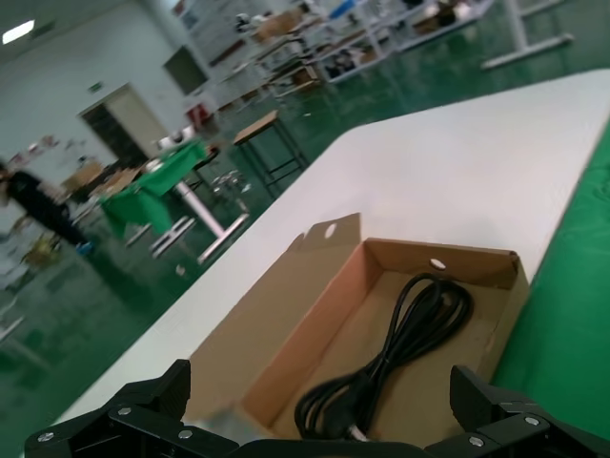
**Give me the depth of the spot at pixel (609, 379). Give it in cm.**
It's roughly 26.9 cm from the lens.

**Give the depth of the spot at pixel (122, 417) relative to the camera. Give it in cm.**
10.1 cm.

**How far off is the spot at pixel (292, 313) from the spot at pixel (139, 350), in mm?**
They're about 383 mm apart.

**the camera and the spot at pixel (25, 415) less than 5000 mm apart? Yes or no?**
Yes

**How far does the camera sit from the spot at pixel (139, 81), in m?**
Roughly 6.032 m.

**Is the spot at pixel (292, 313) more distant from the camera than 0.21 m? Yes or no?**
Yes

